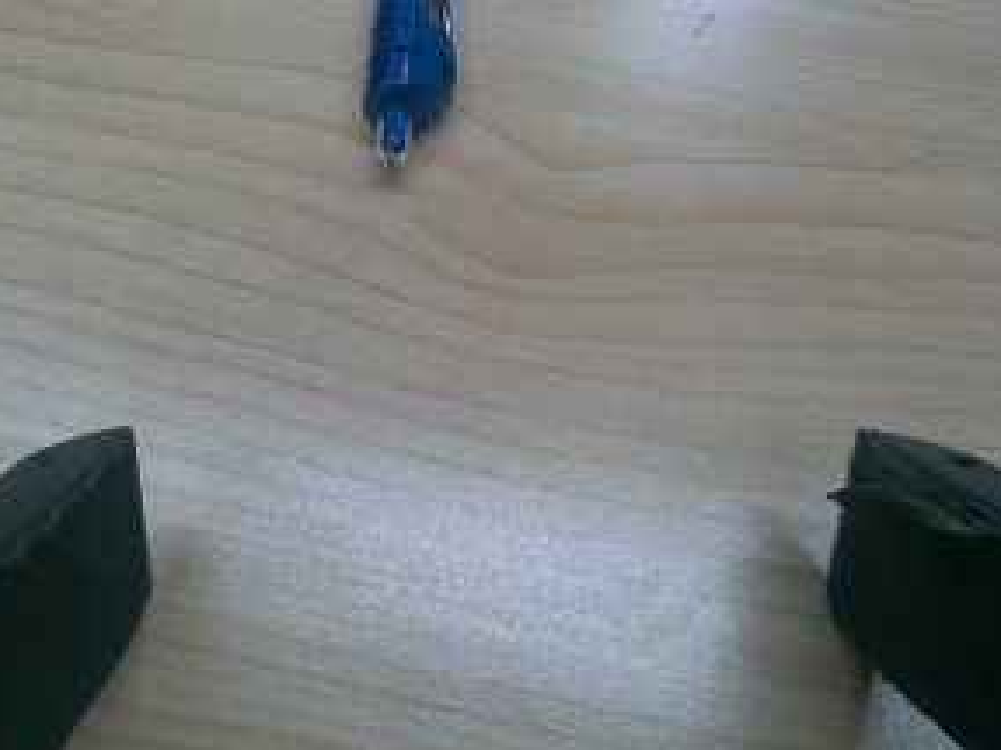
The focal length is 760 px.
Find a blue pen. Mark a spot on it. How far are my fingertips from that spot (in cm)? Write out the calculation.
Where the fingertips would meet: at (480, 462), depth ≈ 11.2 cm
Blue pen: at (413, 57), depth ≈ 13.3 cm
Ahead = object depth - fingertip depth = 13.3 - 11.2 = 2.1 cm
Right of the fingertips ≈ -1.0 cm
Down from the fingertips ≈ -7.0 cm
Distance = √(ahead² + right² + down²) = √(2.1² + (-1.0)² + (-7.0)²) = 7.4 cm
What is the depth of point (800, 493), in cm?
10.7
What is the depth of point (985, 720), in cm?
6.9
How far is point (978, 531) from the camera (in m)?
0.068
